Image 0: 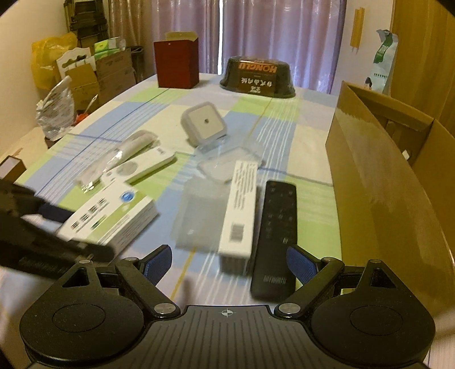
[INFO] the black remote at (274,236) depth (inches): 8.0
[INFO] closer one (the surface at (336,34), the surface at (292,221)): surface at (292,221)
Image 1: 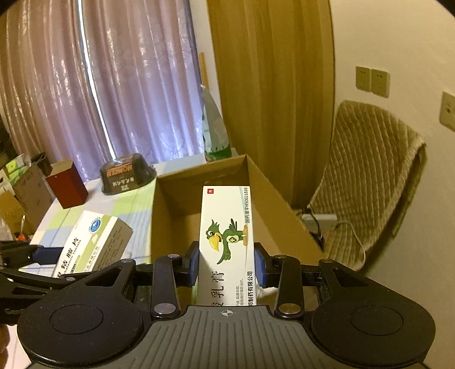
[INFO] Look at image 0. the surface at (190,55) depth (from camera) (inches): 18.4
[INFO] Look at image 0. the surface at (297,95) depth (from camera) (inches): 21.0
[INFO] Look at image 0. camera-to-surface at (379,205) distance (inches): 5.5
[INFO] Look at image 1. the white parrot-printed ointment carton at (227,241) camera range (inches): 5.2
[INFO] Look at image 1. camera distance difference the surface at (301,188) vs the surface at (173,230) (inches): 21.8
